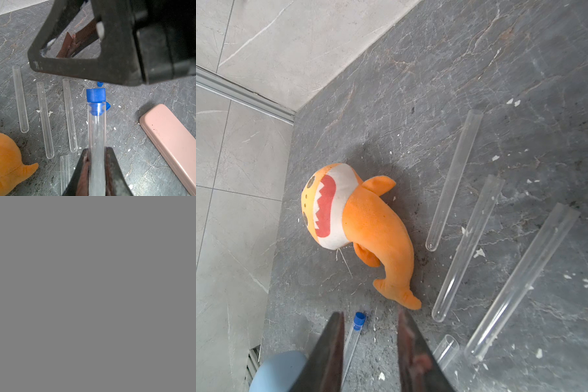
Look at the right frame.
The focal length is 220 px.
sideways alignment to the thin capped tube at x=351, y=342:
left: 3.4cm
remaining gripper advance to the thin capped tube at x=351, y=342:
14.4cm
